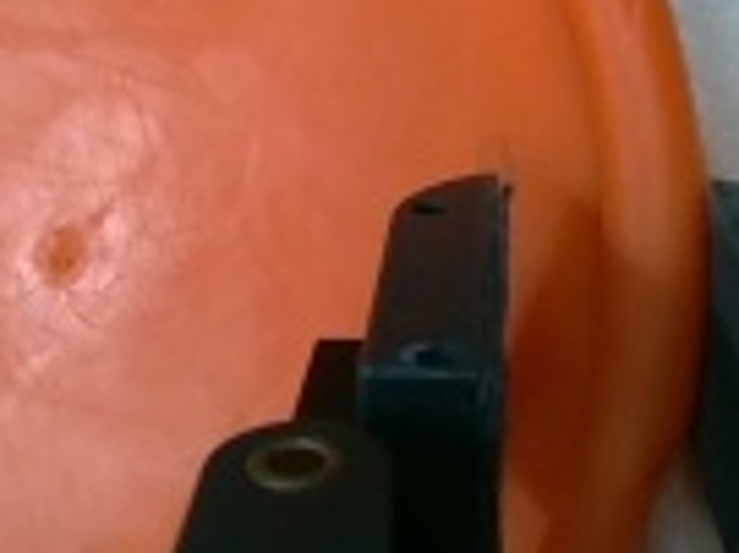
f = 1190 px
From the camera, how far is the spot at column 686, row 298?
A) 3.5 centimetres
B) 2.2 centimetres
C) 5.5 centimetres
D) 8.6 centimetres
D)
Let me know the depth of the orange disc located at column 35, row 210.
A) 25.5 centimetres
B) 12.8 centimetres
B)
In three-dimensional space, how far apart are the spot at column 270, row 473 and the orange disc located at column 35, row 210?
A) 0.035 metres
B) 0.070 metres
B)
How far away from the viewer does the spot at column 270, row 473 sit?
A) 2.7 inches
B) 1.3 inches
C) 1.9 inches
A)
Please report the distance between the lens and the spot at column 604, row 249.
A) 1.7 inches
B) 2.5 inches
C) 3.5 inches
C)
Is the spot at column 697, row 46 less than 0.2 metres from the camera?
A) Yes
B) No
A)
